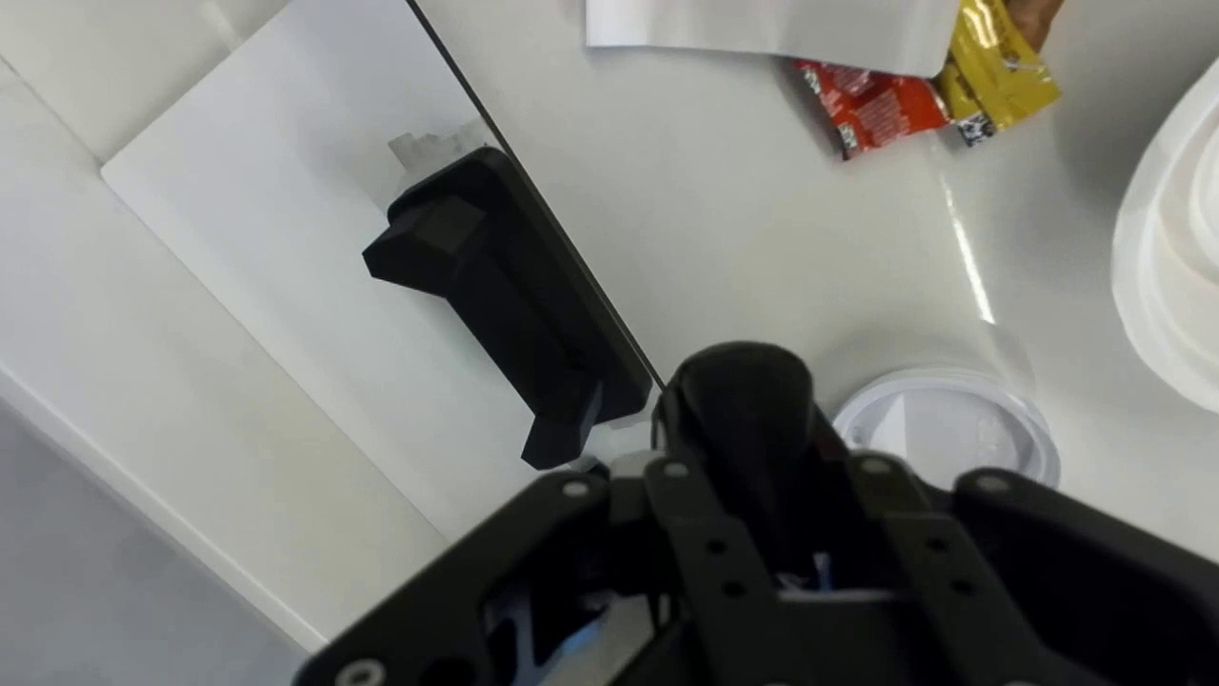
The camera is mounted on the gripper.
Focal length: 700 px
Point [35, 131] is 2.1 cm above the tabletop.
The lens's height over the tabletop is 25.8 cm.
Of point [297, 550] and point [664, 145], point [297, 550] is higher.
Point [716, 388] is 13.7 cm above the tabletop.
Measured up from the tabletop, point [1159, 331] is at 4.9 cm.
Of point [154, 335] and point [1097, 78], point [1097, 78] is lower.
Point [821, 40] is 2.0 cm above the tabletop.
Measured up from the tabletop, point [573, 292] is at 1.7 cm.
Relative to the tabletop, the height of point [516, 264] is 1.8 cm.
